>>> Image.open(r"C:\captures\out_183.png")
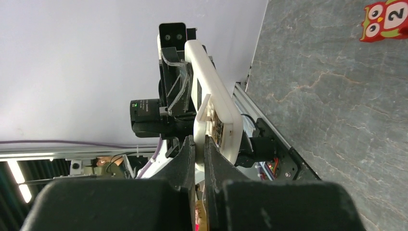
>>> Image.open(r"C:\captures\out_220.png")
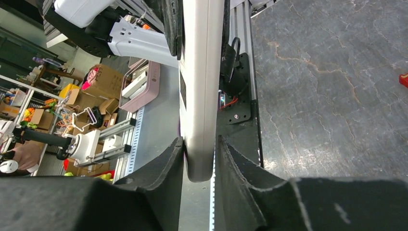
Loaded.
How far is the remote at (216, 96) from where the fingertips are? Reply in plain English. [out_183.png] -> About 0.033 m.
